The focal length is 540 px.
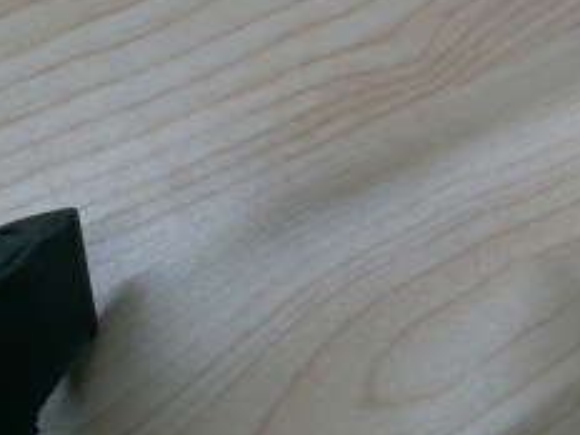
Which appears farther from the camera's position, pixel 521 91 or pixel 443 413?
pixel 521 91

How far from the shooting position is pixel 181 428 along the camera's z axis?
0.093 meters

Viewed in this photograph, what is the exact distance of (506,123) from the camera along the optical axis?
11.7 centimetres

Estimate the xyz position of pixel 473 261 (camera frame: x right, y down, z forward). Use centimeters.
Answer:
(3.6, 0.9, 10.4)

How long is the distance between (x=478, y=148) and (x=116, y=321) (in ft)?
0.265

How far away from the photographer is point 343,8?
0.132 m

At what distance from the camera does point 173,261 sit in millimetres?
105

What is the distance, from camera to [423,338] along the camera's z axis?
98 mm

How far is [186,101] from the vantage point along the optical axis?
0.122 m

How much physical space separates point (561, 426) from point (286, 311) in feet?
0.173

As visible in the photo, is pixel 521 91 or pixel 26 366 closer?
pixel 26 366

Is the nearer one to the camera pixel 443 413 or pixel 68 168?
pixel 443 413

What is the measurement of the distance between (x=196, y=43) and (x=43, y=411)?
0.084 meters

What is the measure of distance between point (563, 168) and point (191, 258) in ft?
0.260

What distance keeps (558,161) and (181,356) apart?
0.086 m

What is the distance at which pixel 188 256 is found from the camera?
0.347 feet

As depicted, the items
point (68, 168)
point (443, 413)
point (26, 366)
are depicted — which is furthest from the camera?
point (68, 168)

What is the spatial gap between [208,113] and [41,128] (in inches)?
1.40

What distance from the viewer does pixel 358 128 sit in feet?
0.386

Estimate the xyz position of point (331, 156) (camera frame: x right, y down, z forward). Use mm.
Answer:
(9, -13, 115)

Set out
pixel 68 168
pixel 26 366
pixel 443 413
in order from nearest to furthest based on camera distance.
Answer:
1. pixel 26 366
2. pixel 443 413
3. pixel 68 168

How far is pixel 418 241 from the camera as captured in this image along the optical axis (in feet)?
0.347

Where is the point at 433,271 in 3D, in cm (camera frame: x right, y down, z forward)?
(2.8, 1.0, 10.3)
